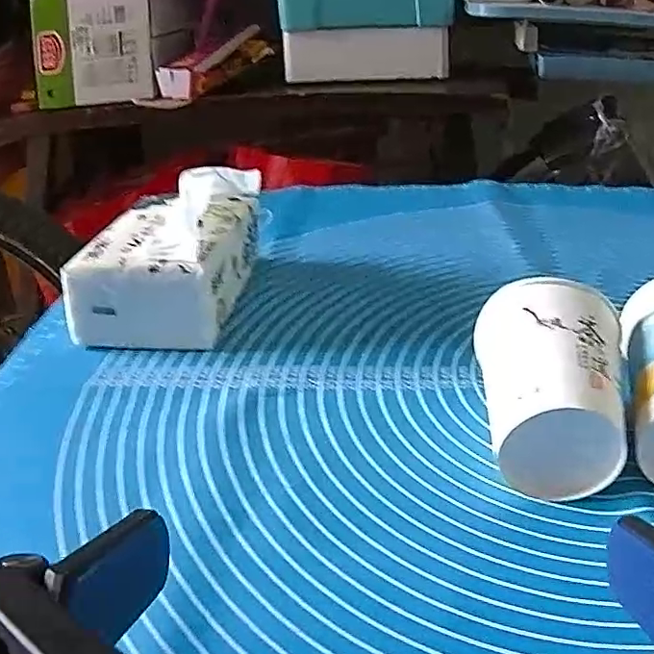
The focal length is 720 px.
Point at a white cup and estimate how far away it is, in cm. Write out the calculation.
Position in the image: (548, 335)
Opposite edges: (486, 393), (619, 385)
Size in pixels = sqrt((619 - 486)^2 + (393 - 385)^2) = 133 px
Physical size ≈ 5.1 cm
Depth = focal length * physical size / size in pixels = 720 * 5.1 / 133 = 27.6 cm
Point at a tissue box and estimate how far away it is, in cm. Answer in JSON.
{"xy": [138, 291], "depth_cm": 36.2}
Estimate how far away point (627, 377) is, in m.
0.29
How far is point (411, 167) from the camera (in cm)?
116.8
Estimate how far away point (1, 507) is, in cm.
26.5
